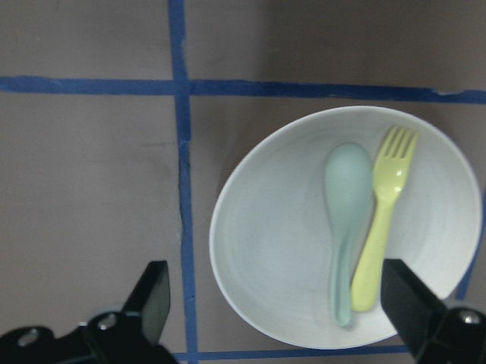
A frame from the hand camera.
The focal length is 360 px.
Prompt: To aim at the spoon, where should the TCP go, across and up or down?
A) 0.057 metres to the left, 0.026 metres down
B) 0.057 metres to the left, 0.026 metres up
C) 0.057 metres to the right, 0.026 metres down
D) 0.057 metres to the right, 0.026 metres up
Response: D

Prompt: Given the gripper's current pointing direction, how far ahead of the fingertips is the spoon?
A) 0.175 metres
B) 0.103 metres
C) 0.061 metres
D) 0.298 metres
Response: B

